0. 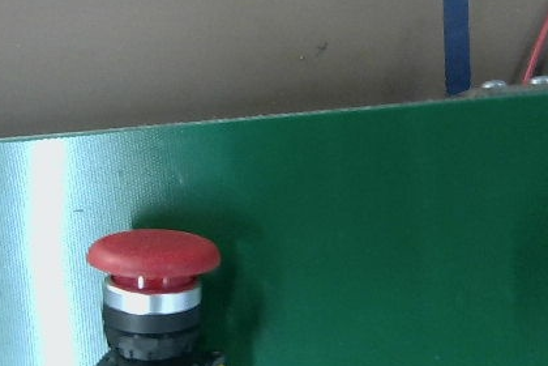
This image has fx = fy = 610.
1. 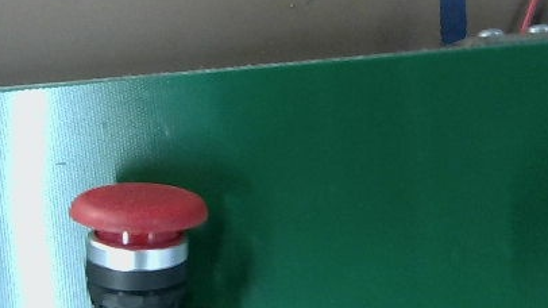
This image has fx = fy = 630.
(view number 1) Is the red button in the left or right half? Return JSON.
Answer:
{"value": "left"}
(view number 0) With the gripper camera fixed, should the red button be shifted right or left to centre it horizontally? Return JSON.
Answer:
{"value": "right"}
